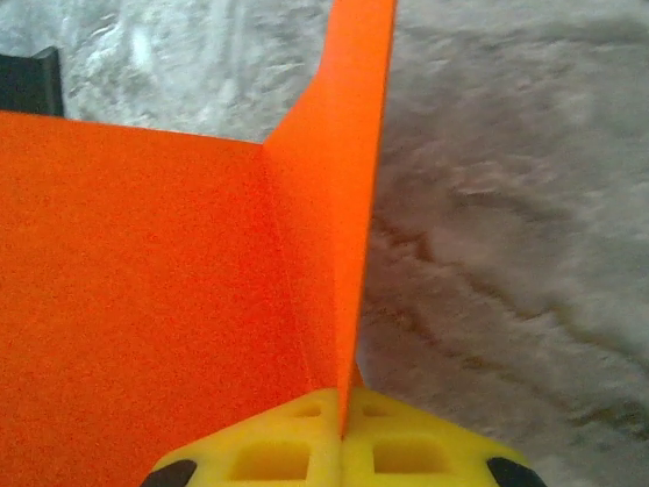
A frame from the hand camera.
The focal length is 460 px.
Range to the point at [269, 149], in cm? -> Seen from the camera, the point at [269, 149] lies at a depth of 13.8 cm.
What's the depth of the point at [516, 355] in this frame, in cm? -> In this image, the depth of the point at [516, 355] is roughly 9.4 cm.
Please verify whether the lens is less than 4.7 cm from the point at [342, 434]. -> no
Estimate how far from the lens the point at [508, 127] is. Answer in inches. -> Relative to the camera, the point at [508, 127] sits at a depth of 3.5 in.
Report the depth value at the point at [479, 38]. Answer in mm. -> Relative to the camera, the point at [479, 38] sits at a depth of 90 mm.
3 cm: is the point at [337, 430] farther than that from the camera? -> yes
